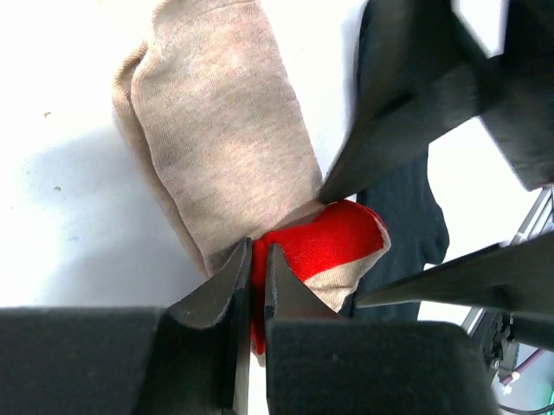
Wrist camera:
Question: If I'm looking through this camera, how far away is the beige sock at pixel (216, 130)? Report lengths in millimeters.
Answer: 136

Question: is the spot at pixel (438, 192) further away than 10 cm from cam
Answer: yes

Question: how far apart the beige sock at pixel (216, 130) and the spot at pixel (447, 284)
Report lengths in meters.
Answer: 0.100

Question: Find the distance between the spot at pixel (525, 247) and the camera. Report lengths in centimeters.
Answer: 7.5

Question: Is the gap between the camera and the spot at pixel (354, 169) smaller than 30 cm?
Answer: yes

